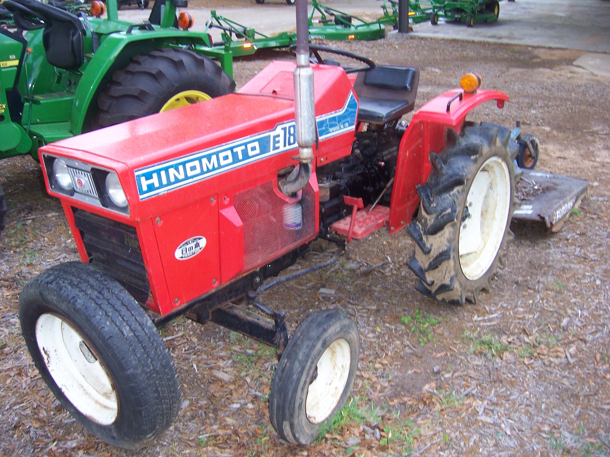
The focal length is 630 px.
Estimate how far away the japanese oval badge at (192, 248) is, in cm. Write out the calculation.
Opposite edges: (175, 257), (205, 238)
True size ~ 12.1 cm
Size in the image = sqrt((205 - 175)**2 + (257 - 238)**2) = 36 px
Distance = focal length * true size / size in the image = 630 * 12.1 / 36 = 211.8 cm
